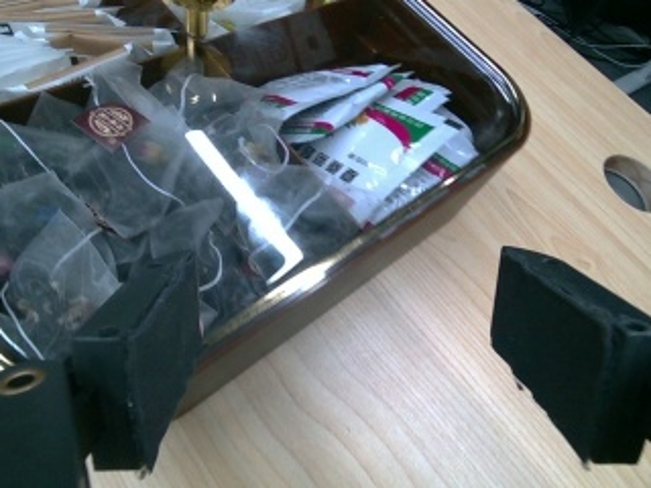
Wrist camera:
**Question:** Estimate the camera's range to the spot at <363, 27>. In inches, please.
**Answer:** ~10.8 in.

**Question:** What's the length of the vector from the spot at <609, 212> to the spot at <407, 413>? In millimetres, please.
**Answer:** ~205 mm.

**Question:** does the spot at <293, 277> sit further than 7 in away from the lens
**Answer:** No.

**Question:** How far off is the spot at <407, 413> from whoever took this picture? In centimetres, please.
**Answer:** ~19.8 cm.

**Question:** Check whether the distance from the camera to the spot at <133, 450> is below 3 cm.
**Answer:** No.

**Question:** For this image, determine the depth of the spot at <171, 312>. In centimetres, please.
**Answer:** ~7.9 cm.

